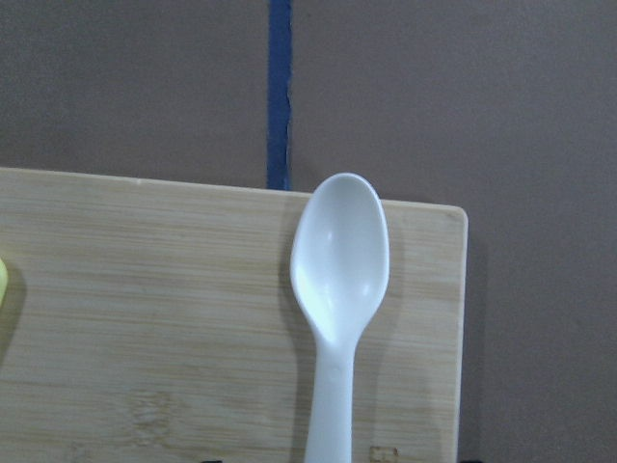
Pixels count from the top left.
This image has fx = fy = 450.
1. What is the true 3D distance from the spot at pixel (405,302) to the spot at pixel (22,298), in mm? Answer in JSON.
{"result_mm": 136}
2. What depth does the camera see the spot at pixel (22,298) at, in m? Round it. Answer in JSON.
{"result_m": 0.16}
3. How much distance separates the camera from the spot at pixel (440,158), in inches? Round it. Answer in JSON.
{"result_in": 7}
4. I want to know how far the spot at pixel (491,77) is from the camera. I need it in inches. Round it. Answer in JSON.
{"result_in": 7}
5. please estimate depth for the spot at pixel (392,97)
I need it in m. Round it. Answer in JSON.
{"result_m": 0.18}
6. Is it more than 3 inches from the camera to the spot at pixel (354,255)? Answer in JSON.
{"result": true}
